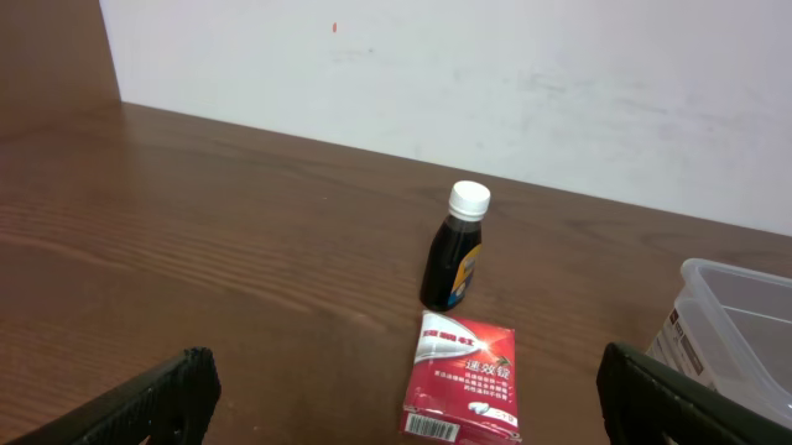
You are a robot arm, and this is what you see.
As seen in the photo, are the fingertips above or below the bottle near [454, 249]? Below
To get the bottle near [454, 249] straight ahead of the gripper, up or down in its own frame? Down
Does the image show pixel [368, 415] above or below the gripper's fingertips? Below
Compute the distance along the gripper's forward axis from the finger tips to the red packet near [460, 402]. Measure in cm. 9.6 centimetres
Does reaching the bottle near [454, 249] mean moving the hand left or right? Right
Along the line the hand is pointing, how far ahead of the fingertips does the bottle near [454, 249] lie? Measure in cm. 20.9 centimetres
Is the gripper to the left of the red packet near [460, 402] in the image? Yes
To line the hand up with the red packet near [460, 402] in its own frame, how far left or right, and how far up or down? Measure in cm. 3.7 centimetres right and 12.8 centimetres down
